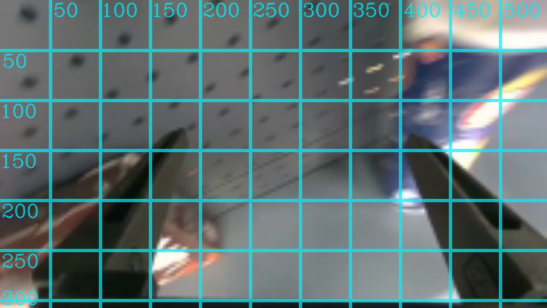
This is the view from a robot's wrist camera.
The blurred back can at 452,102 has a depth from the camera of 6 inches.
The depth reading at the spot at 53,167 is 7 inches.
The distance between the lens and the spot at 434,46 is 6 inches.
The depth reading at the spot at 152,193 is 4 inches.
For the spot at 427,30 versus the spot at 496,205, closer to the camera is the spot at 496,205.
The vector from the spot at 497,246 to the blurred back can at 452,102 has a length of 4 inches.
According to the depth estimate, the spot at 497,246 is 3 inches from the camera.
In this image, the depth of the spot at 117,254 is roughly 3 inches.
